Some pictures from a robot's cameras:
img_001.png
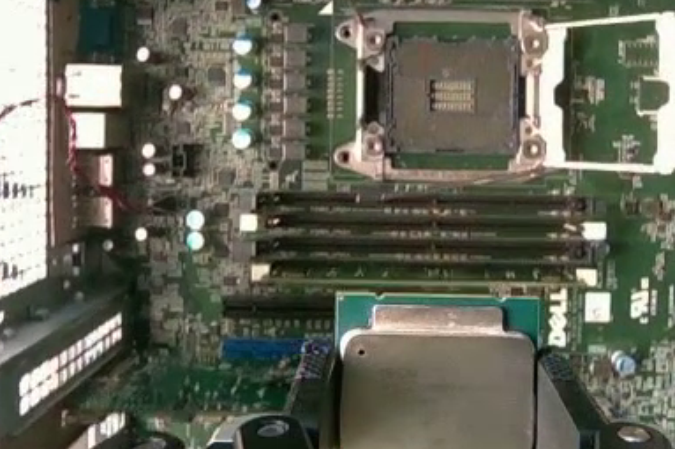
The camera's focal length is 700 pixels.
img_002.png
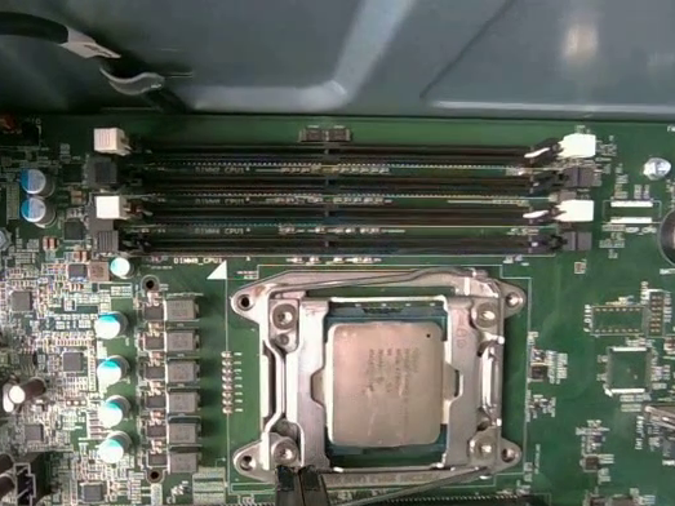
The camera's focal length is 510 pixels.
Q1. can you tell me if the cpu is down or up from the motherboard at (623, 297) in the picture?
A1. Down

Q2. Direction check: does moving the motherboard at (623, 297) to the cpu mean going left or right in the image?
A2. Left

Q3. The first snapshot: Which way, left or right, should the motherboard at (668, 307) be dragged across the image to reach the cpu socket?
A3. Left

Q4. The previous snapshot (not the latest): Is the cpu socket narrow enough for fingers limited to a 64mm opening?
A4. Nope

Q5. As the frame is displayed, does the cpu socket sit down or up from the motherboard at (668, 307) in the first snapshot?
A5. Up

